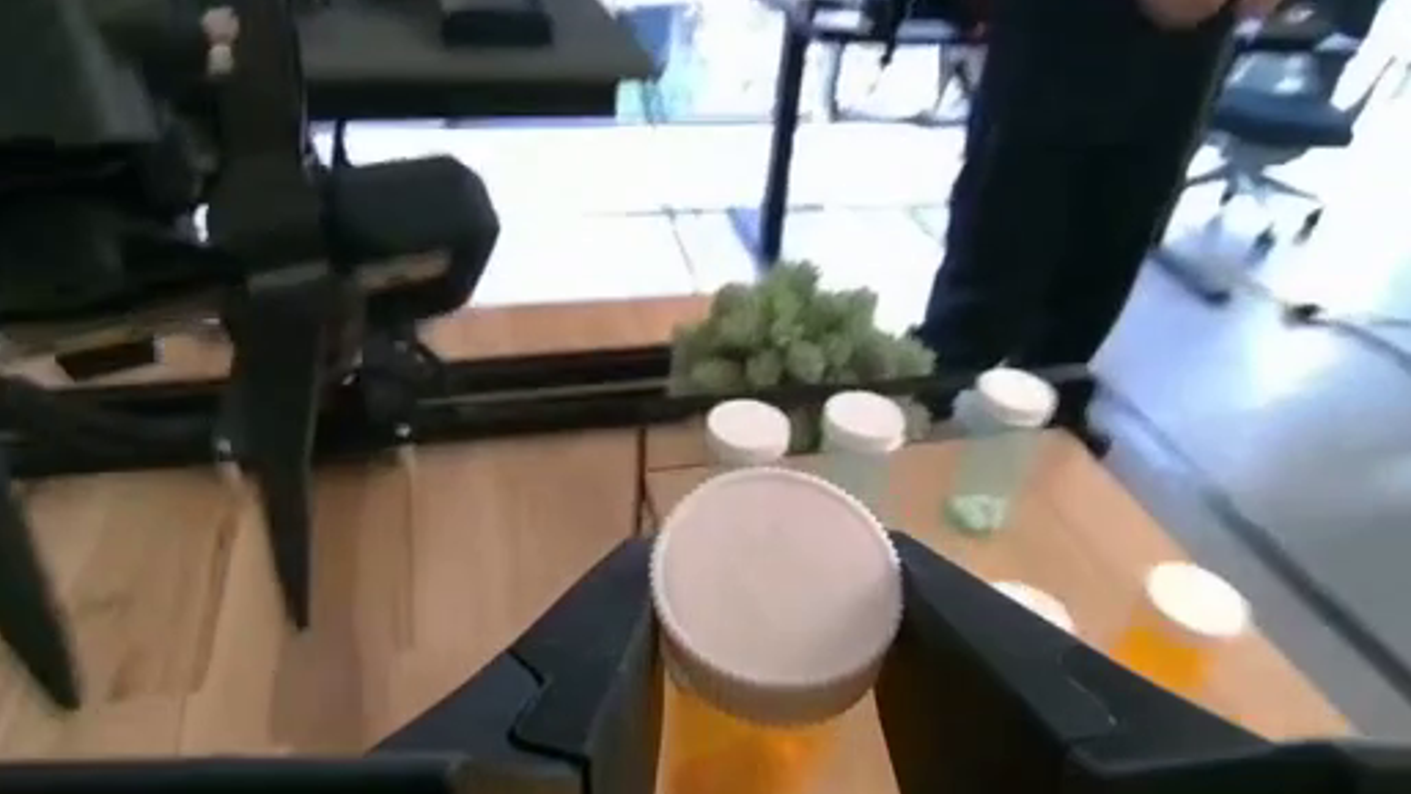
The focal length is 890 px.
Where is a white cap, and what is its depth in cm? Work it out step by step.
Position in the image: (775, 567)
Endpoints: (775, 468), (775, 723)
Apparent size = 723 - 468 = 255 px
Actual size ~ 2.7 cm
Depth = focal length * actual size / apparent size = 890 * 2.7 / 255 = 9.4 cm
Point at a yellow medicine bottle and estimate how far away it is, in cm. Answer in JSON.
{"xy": [1192, 619], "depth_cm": 23.2}
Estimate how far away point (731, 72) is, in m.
3.570
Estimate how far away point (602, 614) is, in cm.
8.2
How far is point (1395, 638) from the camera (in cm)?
168.5
